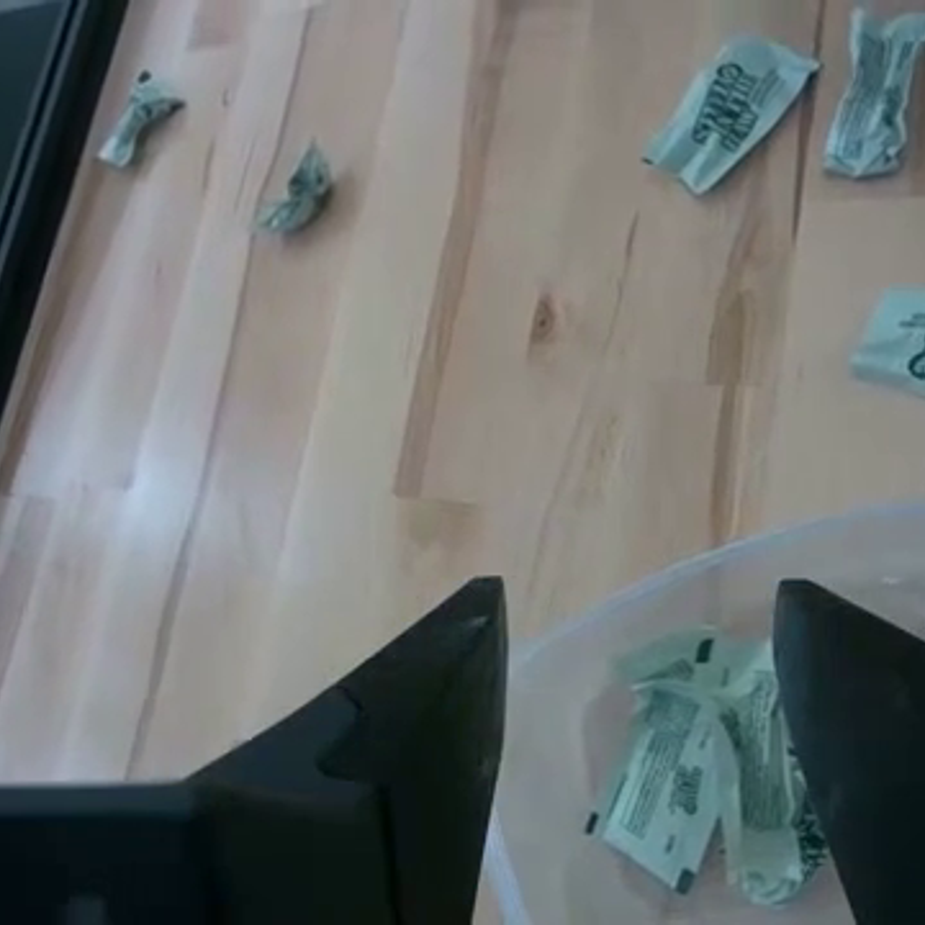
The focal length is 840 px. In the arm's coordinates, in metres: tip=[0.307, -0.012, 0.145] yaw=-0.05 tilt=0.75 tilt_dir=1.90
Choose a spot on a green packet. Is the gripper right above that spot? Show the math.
Green packet: at (746, 88)
Going straight down, the gripper lands at: (756, 686)
Error right in the image: about 0.011 m
Error up in the image: about 0.195 m
Image right, in the arm's axes = (cos(yaw), sin(yaw)) = (cos(-0.05), sin(-0.05)) = (0.999, -0.050)
Image up, in the arm's axes = (-sin(yaw), cos(yaw)) = (0.050, 0.999)
Move = error right * image right + error up * image up = 0.011 * (0.999, -0.050) + 0.195 * (0.050, 0.999) = (0.021, 0.194) m
New position = tip + move = (0.307, -0.012) + (0.021, 0.194) = (0.328, 0.182) m
Length of the move = sqrt(0.021^2 + 0.194^2) = 0.195 m
Lined up (within 0.02 m)? 0.195 >= 0.02, so no
